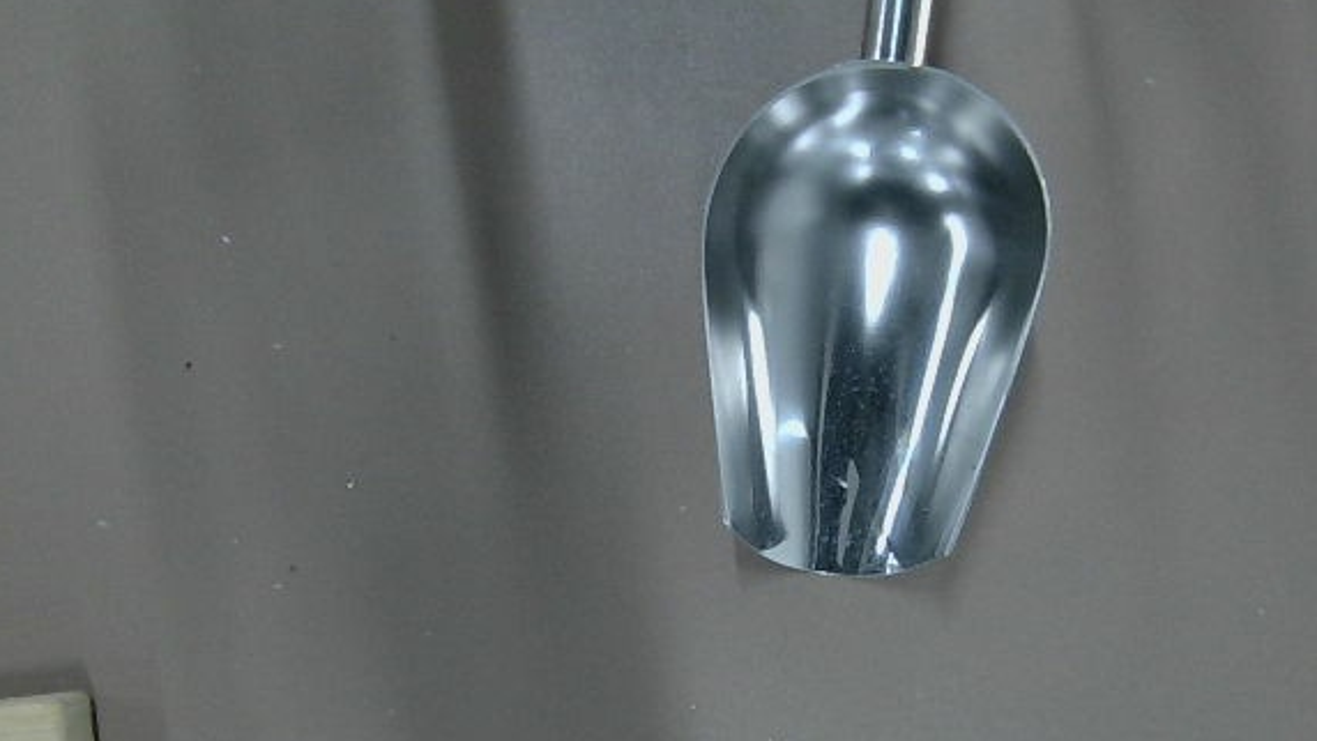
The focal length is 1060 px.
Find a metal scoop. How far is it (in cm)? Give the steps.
Location: (878, 341)
Endpoints: (703, 274), (1044, 274)
Size in the image = 1044 - 703 = 341 px
True size ≈ 9.7 cm
Distance from the camera = focal length · true size / size in the image = 1060 · 9.7 / 341 = 30.2 cm
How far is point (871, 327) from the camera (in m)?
0.308
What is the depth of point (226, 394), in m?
0.348
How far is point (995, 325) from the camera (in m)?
0.306
